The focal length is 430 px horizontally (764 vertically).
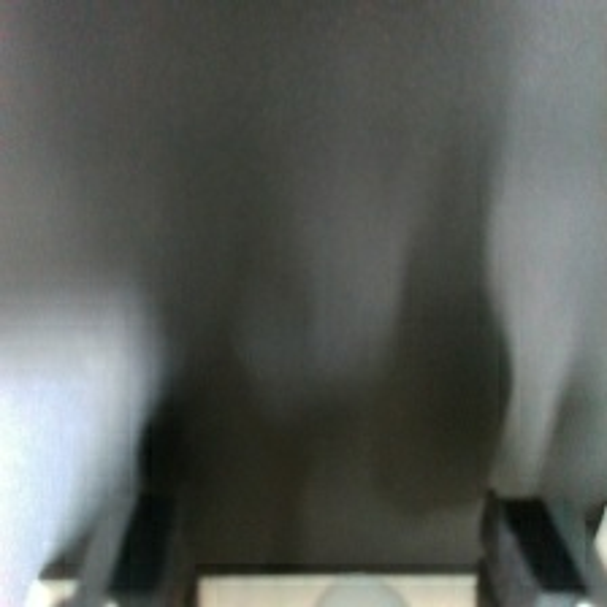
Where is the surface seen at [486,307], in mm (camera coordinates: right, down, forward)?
(32, 1, 76)

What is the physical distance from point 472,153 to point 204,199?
0.137ft

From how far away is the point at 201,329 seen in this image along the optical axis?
0.073 m

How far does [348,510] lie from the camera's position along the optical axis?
89mm

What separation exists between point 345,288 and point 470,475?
0.125 ft

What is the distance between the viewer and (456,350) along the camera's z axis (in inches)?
3.09

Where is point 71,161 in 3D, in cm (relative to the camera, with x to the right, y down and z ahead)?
(-3.4, -1.1, 6.2)

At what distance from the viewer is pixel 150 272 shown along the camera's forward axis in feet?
0.226

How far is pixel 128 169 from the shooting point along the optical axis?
6.3 cm

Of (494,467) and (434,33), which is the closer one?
(434,33)

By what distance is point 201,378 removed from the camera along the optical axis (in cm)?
7.6

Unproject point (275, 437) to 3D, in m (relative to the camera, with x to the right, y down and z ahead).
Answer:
(-0.006, 0.015, 0.082)

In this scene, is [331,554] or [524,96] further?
[331,554]

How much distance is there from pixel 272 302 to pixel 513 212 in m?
0.041

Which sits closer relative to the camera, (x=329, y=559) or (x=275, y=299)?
(x=275, y=299)

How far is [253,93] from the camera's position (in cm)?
6.1

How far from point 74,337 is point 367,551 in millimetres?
63

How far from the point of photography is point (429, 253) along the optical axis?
72 millimetres

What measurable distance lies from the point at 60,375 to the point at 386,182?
0.058 m

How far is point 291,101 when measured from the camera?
0.062 meters
